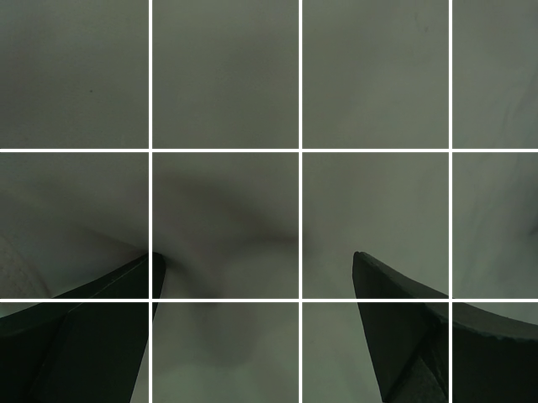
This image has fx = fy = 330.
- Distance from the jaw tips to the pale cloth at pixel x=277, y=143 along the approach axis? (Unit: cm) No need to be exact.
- Approximately 5 centimetres
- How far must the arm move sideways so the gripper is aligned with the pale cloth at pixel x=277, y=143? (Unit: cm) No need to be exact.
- 1 centimetre to the right
